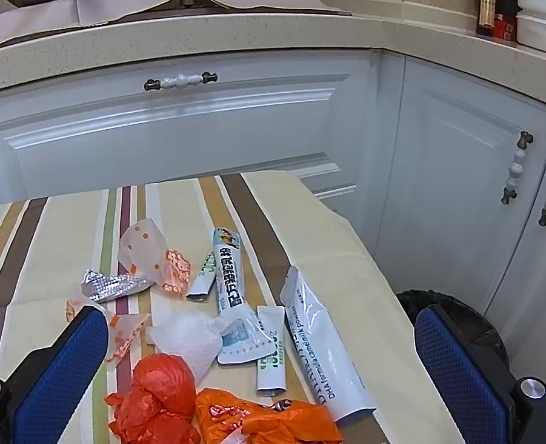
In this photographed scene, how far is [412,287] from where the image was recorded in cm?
78.9

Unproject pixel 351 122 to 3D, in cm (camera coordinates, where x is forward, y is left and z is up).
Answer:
(74.8, -16.5, 20.6)

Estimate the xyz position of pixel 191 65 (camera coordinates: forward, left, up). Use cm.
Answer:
(54.6, 12.8, 24.7)

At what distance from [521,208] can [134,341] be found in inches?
21.73

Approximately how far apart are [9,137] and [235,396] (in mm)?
522

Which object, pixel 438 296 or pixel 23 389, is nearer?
pixel 23 389

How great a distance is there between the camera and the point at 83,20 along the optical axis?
0.478 m

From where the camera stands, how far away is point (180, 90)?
56.7 centimetres

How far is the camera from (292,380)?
0.829 feet

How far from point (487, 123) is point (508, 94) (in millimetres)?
66

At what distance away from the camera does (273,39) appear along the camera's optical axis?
1.848 feet

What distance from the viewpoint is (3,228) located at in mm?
395

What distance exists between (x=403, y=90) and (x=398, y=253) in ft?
1.182

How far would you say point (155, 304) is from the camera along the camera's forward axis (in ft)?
1.025

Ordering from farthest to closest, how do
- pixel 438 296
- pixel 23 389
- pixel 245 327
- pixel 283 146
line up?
pixel 283 146
pixel 438 296
pixel 245 327
pixel 23 389

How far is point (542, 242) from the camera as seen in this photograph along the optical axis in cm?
46.5

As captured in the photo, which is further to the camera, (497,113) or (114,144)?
(114,144)

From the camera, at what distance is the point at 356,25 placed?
2.000 feet

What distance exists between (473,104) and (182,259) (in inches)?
19.95

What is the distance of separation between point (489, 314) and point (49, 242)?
0.705m

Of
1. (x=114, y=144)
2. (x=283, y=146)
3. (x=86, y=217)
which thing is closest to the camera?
(x=86, y=217)

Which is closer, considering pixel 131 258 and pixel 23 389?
pixel 23 389

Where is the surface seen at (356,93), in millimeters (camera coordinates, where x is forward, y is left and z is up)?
(716, -171, 260)
